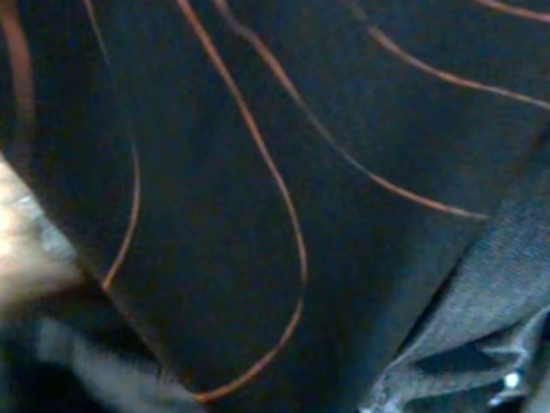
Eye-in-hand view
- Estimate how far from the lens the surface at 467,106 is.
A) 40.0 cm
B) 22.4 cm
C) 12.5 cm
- C
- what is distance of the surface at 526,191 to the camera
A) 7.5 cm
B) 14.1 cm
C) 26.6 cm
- B
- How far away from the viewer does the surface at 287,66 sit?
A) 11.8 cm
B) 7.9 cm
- A
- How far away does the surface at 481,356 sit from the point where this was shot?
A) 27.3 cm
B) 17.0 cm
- B
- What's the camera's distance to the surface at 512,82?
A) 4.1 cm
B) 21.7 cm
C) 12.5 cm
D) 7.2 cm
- C
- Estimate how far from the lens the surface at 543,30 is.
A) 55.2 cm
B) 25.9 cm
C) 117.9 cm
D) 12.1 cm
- D
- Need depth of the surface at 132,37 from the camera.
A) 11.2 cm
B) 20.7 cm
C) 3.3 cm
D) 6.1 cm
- A
